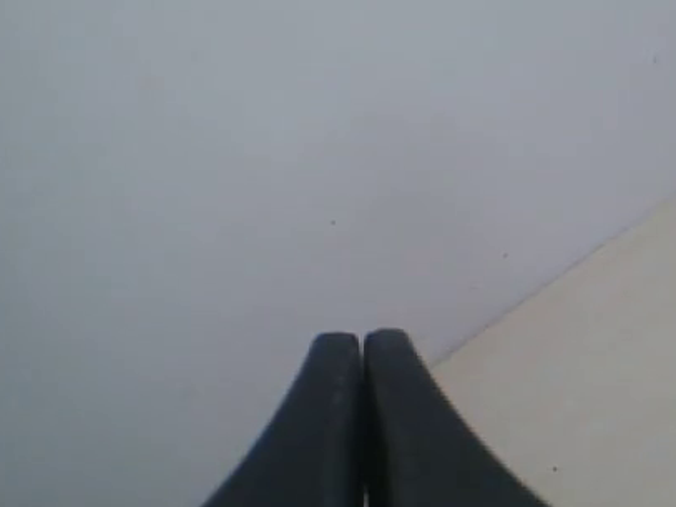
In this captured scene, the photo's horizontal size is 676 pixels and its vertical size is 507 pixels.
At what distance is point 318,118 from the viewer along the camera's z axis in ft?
2.10

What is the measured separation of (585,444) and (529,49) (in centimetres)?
28.5

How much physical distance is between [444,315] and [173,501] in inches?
12.55

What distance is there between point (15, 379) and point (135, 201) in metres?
0.21

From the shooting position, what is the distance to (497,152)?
0.64 meters

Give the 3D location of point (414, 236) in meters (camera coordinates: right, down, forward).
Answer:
(0.064, -0.014, 0.682)

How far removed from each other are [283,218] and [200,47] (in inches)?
6.17

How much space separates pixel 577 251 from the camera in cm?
67.0

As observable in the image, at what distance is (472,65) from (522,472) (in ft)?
0.95

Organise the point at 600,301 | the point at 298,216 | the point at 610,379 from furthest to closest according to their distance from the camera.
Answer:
the point at 298,216
the point at 600,301
the point at 610,379

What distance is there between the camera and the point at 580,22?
1.938 ft

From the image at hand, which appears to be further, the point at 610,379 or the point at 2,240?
the point at 2,240

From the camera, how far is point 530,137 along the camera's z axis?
63.3cm

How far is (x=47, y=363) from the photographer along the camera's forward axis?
74.8 centimetres

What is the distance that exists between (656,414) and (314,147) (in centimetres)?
32.0

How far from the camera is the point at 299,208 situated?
0.68m

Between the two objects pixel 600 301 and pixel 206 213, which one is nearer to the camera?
pixel 600 301

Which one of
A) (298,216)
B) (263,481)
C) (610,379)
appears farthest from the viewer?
(298,216)

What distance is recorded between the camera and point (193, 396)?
757 mm

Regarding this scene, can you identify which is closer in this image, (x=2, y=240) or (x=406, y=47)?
(x=406, y=47)

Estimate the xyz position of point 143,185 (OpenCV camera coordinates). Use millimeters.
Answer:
(-160, -56, 673)

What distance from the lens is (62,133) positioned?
653mm

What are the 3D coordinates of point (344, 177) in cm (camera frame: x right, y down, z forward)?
(0.5, -6.2, 66.3)
